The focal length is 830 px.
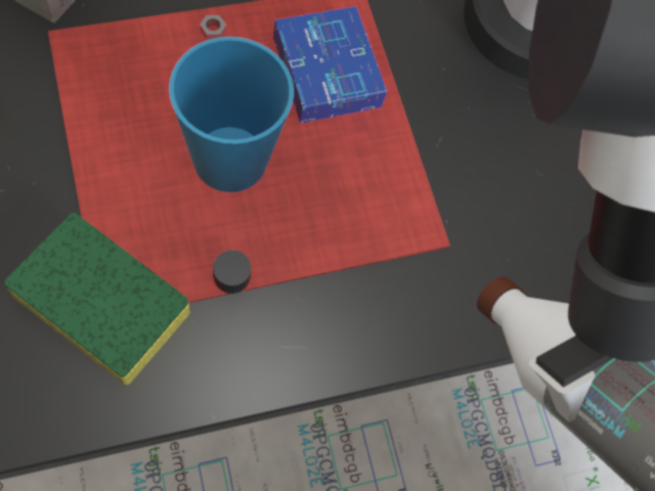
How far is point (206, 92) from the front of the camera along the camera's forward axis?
2.076 ft

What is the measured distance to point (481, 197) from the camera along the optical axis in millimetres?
694

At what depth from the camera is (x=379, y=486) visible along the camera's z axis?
1.476m

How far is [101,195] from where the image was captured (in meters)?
0.651

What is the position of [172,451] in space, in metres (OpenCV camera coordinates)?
(-0.272, 0.362, 1.455)

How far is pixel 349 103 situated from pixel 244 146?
0.485 ft

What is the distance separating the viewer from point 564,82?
337 mm

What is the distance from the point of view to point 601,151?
36.9 cm

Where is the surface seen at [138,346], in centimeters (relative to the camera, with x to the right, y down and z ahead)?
(-13.3, 7.1, 58.2)

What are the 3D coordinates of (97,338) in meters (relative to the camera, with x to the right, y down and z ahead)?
(-0.161, 0.065, 0.581)

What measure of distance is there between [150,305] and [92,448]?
108mm

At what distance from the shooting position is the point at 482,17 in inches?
28.41

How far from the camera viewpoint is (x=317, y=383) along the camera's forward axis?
0.620m

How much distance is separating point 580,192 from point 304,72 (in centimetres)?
25.6

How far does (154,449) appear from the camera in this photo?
57.19 inches

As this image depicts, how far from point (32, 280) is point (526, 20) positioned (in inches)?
17.99

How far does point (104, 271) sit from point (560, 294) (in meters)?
0.357
